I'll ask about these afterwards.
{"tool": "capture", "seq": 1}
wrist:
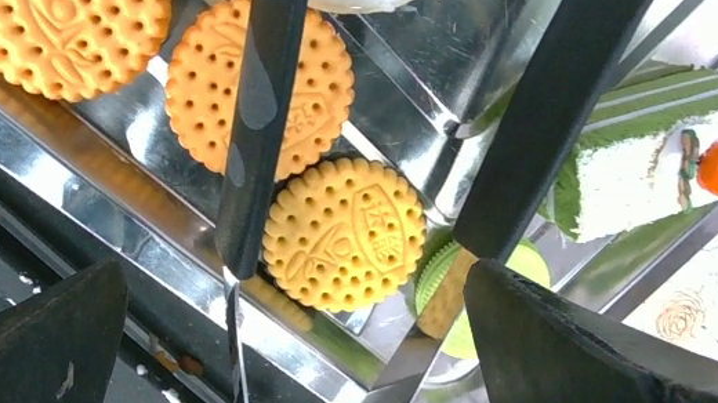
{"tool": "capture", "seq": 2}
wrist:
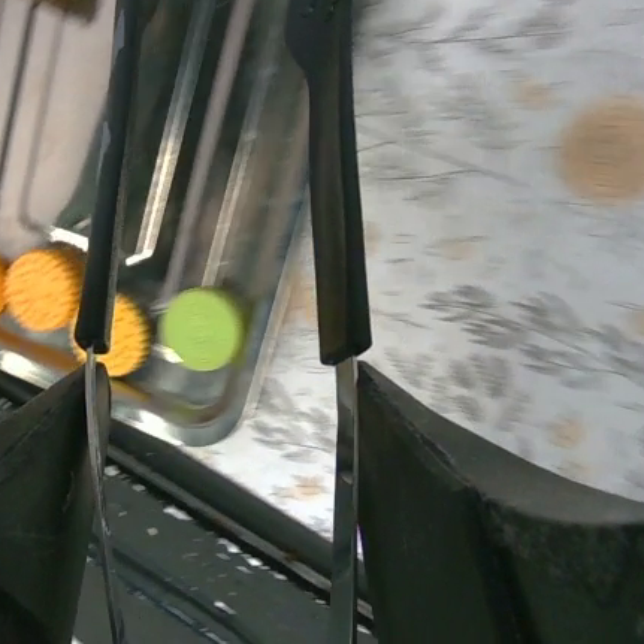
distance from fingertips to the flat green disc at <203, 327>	202 mm
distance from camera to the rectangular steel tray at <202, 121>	345 mm
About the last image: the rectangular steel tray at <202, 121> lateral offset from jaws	left: 14 mm
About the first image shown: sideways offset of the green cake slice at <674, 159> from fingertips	right: 93 mm
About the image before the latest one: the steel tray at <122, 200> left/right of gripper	left
